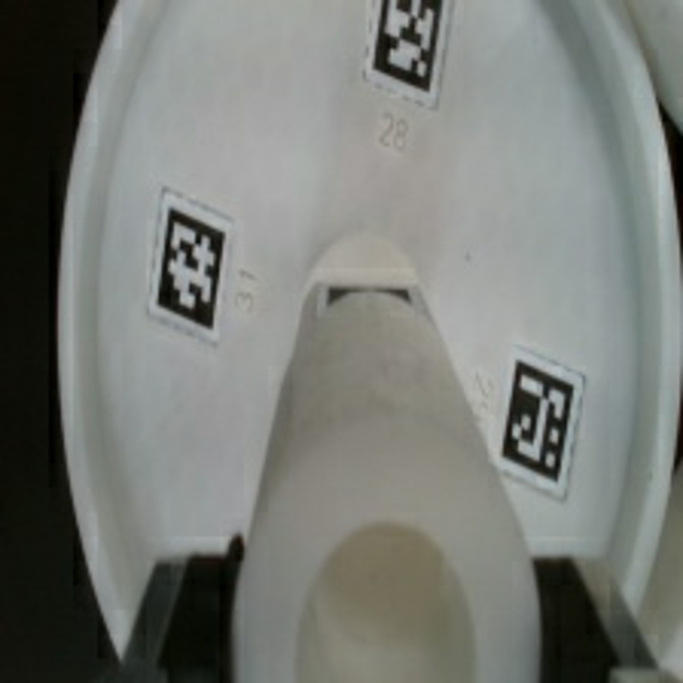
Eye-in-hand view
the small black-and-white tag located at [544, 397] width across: 2.3 centimeters
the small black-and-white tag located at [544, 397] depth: 16.4 centimeters
